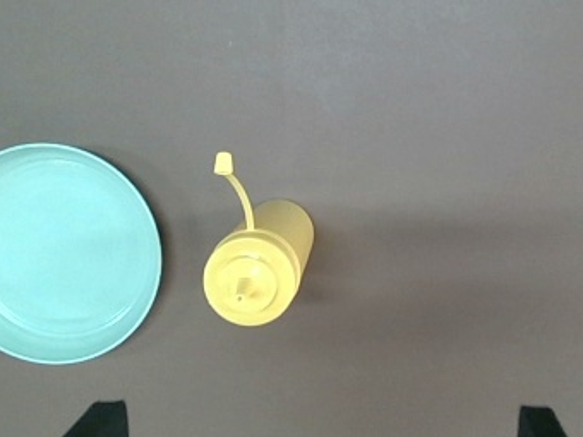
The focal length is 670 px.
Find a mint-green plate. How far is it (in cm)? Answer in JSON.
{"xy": [50, 254], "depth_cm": 59.5}
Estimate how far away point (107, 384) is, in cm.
61.8
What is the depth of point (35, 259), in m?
0.595
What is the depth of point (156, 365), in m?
0.616
